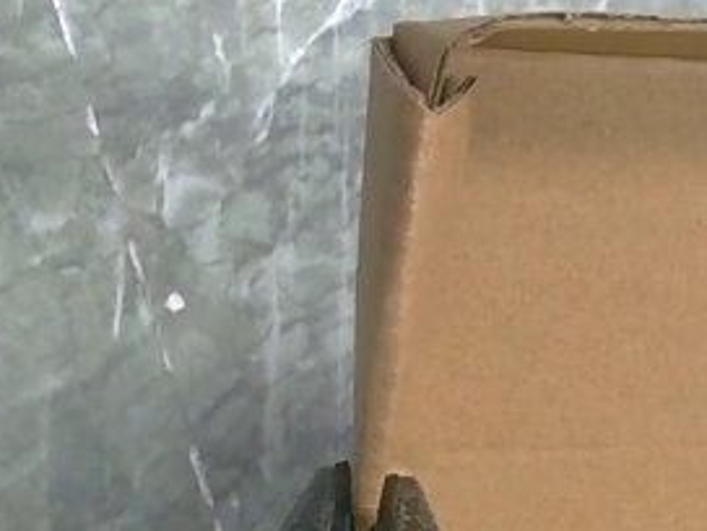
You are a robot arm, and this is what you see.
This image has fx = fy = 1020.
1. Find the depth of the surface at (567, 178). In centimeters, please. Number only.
15.8
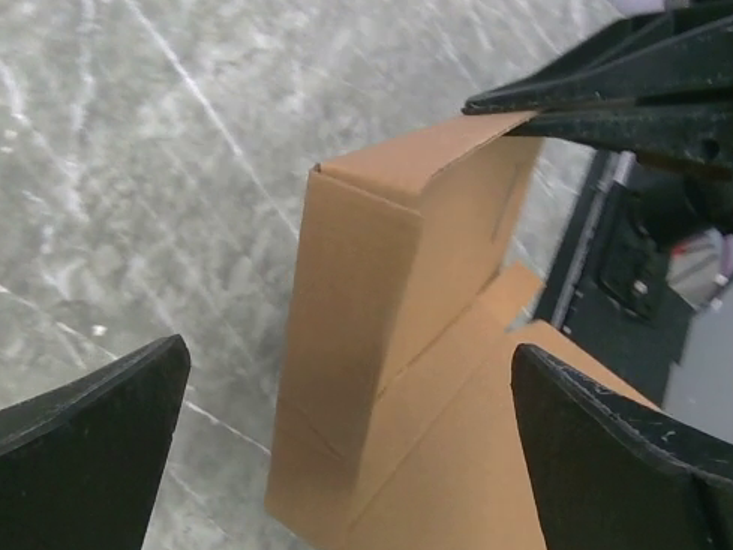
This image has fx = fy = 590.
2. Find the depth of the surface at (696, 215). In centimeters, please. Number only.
49.0
